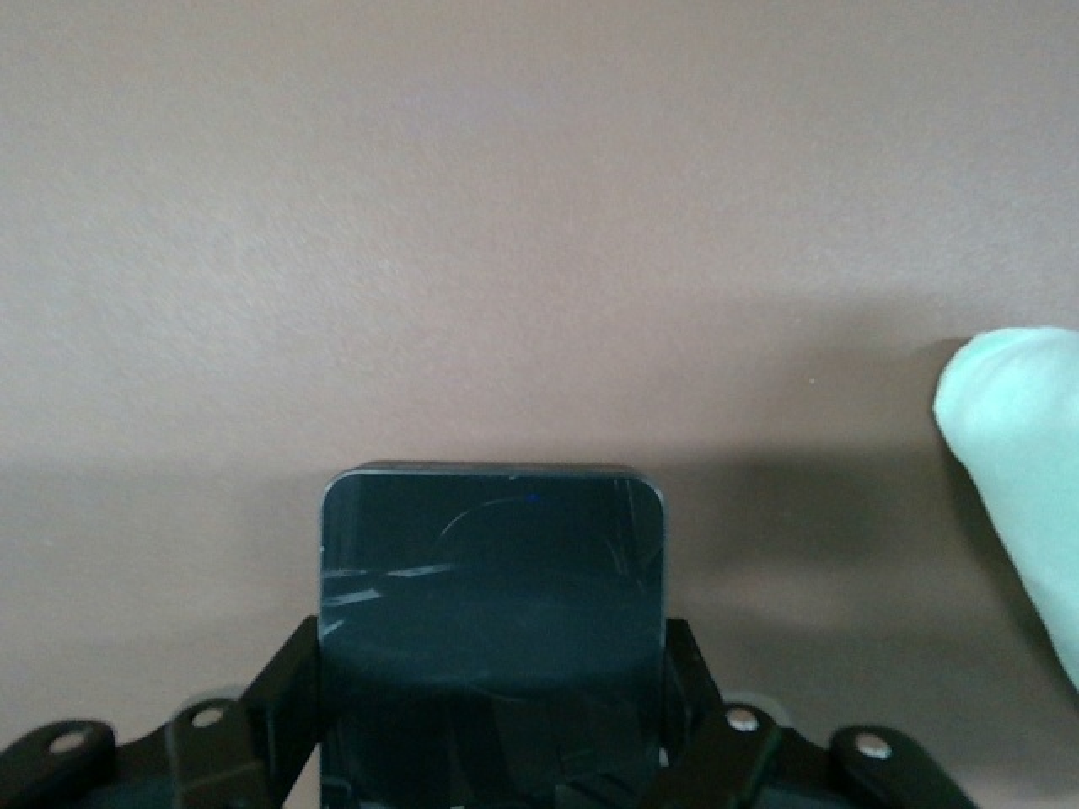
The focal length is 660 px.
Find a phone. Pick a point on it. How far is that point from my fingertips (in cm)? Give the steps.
Where the fingertips would meet: pixel (500, 644), depth ≈ 16.4 cm
Phone: pixel (493, 607), depth ≈ 13.5 cm
Forward = object depth - fingertip depth = 13.5 - 16.4 = -2.9 cm
Right of the fingertips ≈ 0.0 cm
Down from the fingertips ≈ -1.8 cm
Distance = √(forward² + right² + down²) = √((-2.9)² + 0.0² + (-1.8)²) = 3.4 cm
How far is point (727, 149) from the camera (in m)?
0.171
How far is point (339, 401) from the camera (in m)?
0.170
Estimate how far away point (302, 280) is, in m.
0.169
